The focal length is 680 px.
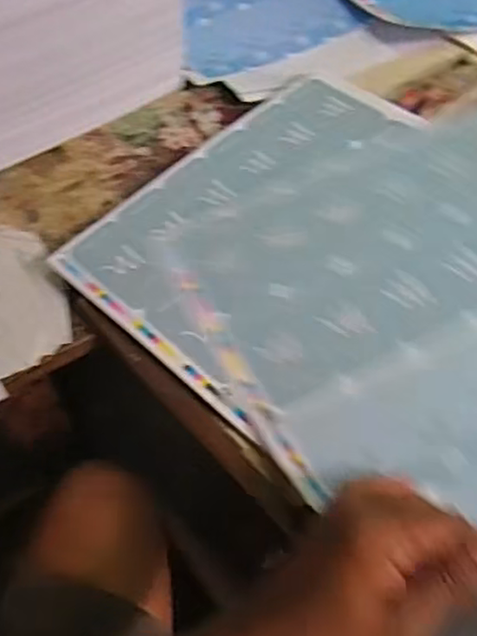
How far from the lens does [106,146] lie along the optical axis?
0.69 metres

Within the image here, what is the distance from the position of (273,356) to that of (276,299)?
0.06 meters

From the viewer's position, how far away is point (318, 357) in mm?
514

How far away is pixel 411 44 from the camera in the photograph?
2.538 feet

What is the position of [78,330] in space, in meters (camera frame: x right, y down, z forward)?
(-0.136, 0.010, 0.563)

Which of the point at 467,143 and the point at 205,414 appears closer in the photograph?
the point at 205,414

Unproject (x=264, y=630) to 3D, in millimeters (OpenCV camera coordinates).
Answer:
(11, 151, 333)

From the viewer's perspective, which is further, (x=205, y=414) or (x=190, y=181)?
(x=190, y=181)

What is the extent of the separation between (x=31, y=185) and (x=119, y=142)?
10.3 cm

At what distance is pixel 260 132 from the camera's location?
0.66m

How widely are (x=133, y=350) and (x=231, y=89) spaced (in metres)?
0.33

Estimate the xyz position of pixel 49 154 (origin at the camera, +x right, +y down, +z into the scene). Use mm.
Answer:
(-192, -165, 676)

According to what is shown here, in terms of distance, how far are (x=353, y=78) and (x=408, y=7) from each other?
0.14 meters

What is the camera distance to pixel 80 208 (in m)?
0.64

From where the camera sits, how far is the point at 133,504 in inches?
19.31

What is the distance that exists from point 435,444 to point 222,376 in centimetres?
15.2

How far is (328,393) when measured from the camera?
1.623 feet

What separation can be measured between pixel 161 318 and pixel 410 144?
0.28 m

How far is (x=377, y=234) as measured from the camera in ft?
1.90

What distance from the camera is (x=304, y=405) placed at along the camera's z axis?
489 mm
